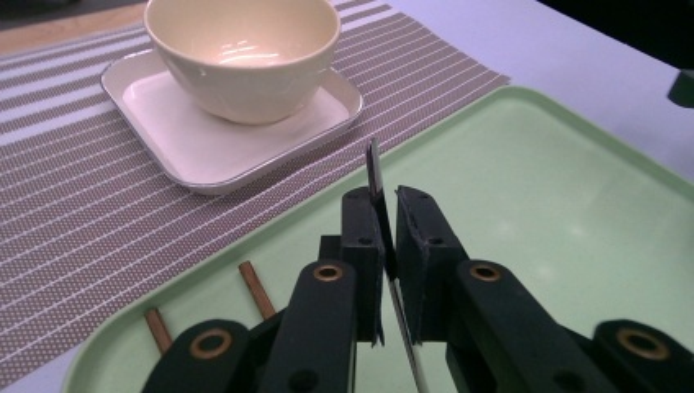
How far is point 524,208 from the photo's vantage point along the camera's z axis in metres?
0.242

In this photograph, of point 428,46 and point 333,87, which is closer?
point 333,87

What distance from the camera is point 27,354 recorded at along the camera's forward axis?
15.8cm

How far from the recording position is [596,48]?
1.339ft

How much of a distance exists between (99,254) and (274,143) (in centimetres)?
12.3

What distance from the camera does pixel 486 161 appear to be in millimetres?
267

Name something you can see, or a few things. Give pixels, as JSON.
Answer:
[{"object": "flat handle", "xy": [375, 171]}]

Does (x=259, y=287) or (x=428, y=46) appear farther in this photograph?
(x=428, y=46)

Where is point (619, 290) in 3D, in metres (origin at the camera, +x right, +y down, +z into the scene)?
(0.163, 0.057, 0.211)

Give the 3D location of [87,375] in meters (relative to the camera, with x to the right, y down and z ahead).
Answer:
(-0.110, 0.076, 0.149)

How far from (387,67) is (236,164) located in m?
0.175

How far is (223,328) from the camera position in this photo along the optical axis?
0.060m

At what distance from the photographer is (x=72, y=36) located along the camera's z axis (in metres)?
0.335

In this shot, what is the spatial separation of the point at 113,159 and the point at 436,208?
222 mm

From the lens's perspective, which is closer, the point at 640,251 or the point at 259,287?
the point at 259,287

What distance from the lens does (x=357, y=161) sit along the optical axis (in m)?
0.253

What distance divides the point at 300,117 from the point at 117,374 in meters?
0.192

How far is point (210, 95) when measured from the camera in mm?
215
